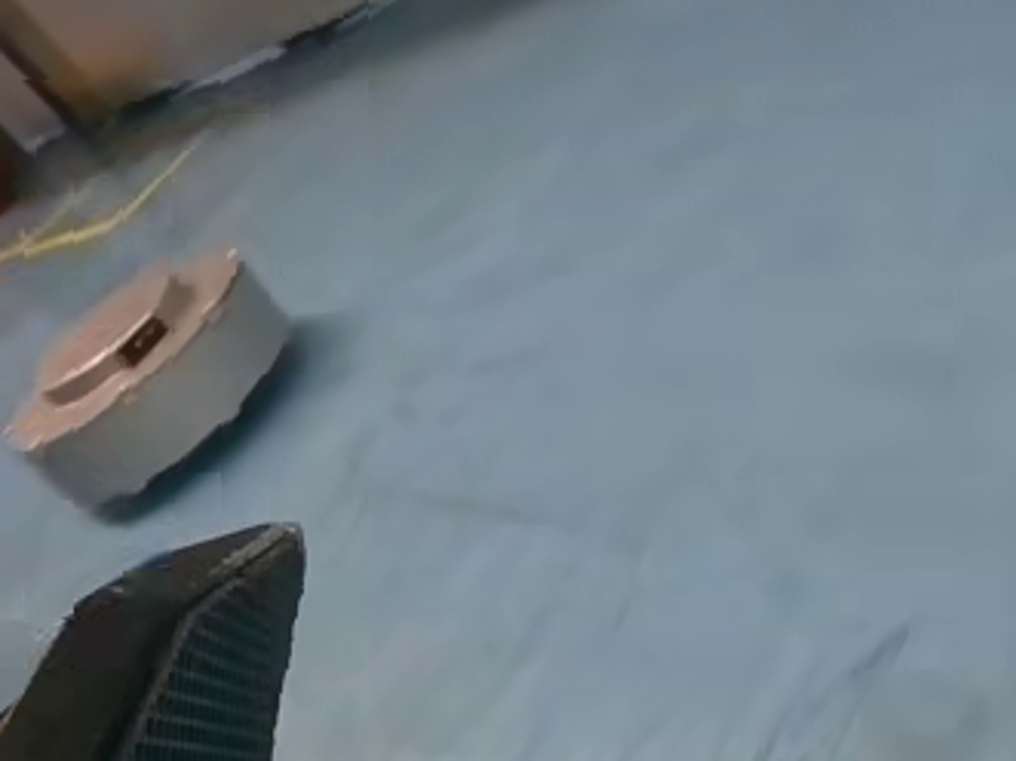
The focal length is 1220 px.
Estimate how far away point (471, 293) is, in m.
0.335
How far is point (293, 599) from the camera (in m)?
0.103
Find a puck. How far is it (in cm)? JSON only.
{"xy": [148, 372], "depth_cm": 33.8}
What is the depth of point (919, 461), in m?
0.197
